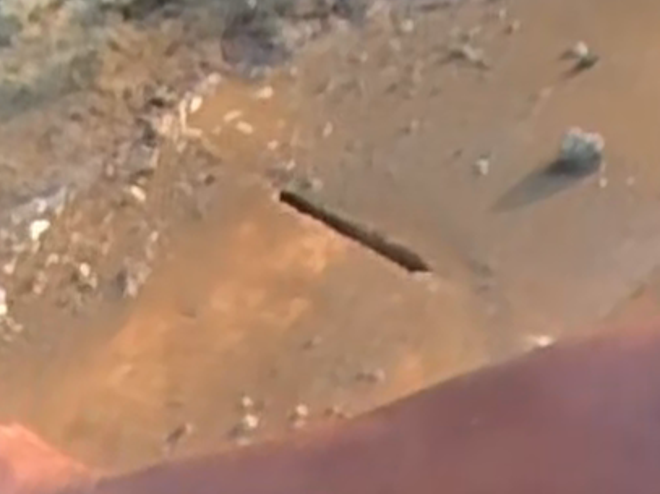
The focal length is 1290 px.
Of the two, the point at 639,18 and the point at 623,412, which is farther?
the point at 639,18

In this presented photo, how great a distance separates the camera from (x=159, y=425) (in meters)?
0.911

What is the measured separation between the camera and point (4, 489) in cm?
49.7

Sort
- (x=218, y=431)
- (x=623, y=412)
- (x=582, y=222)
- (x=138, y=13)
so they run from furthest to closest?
1. (x=138, y=13)
2. (x=582, y=222)
3. (x=218, y=431)
4. (x=623, y=412)

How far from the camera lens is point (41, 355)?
100.3 centimetres

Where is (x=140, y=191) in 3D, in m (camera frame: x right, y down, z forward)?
(-0.167, -0.048, 1.133)

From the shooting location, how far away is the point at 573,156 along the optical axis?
40.90 inches

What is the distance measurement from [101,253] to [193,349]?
14.6cm

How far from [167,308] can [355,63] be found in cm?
33.9

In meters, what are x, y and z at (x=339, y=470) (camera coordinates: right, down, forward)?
(0.003, 0.073, 0.427)

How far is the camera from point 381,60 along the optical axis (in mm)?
1213

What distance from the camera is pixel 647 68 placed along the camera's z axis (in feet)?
3.704

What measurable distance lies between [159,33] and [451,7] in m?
0.286

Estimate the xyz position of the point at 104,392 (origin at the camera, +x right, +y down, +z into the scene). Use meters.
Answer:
(-0.168, 0.109, 0.968)

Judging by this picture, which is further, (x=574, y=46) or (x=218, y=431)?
(x=574, y=46)

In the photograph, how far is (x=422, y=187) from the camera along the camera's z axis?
1.076 metres

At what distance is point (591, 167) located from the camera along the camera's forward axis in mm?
1038

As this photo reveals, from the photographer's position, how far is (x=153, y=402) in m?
0.936

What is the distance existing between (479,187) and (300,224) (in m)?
0.150

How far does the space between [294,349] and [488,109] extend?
12.01 inches

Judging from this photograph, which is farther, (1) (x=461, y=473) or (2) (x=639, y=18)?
(2) (x=639, y=18)

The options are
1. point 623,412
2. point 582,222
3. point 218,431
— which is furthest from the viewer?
point 582,222

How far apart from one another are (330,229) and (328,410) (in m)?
0.206
